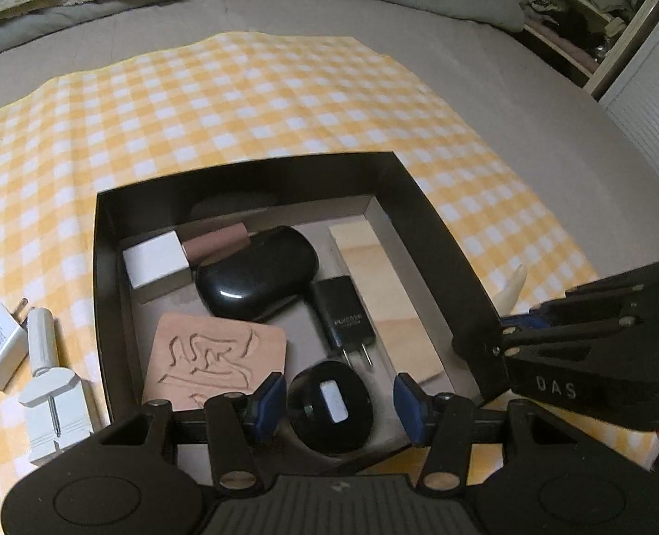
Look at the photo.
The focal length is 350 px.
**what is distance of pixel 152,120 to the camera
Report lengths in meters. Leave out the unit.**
0.290

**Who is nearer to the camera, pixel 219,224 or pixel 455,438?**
pixel 455,438

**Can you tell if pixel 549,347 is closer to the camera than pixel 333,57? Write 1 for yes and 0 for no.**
1

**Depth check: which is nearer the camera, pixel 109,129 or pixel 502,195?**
pixel 109,129

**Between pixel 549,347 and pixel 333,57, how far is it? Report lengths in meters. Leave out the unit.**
0.486

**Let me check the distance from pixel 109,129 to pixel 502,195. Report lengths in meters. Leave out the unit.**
0.427

